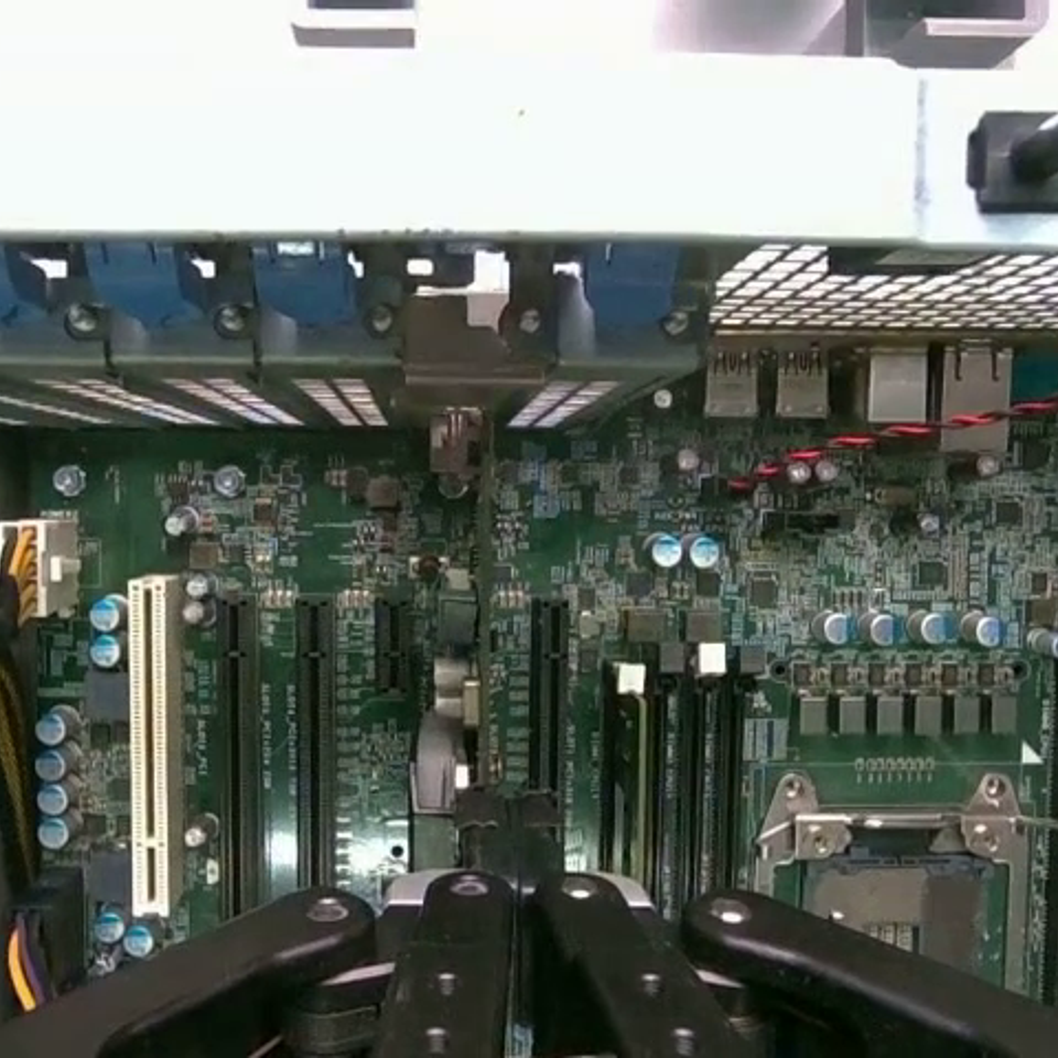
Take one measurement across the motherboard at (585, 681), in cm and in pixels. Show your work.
Actual size ≈ 27.3 cm
Edges: (40, 670), (1054, 691)
Size in pixels = √((1054 - 40)² + (691 - 670)²) = 1014 px
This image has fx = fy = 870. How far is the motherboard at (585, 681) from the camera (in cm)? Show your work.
Distance from the camera = focal length · actual size / size in pixels = 870 · 27.3 / 1014 = 23.4 cm
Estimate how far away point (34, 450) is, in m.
0.225
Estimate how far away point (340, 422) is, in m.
0.204
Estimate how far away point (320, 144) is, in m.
0.077
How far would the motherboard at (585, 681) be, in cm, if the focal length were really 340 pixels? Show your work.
Distance from the camera = focal length · actual size / size in pixels = 340 · 27.3 / 1014 = 9.2 cm
